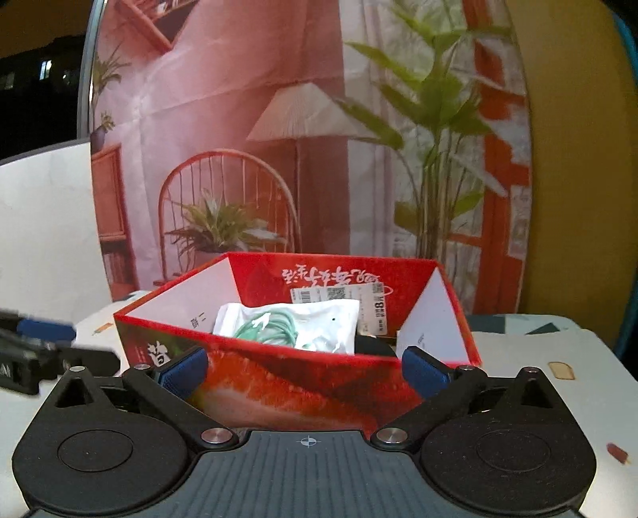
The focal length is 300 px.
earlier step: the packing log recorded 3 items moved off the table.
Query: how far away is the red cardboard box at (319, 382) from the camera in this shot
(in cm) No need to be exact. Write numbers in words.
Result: Nineteen centimetres
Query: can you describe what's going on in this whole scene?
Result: an open red box sits on a light table, with a white packet and a coiled pale green cord inside it. a black gripper with blue tips is in the foreground. behind the table is a printed backdrop of a pink room with a chair, a lamp and plants.
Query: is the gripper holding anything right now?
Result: no, its jaws are open with nothing gripped between them.
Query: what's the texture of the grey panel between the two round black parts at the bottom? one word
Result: ridged
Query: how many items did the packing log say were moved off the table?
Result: the log recorded 3 items moved.
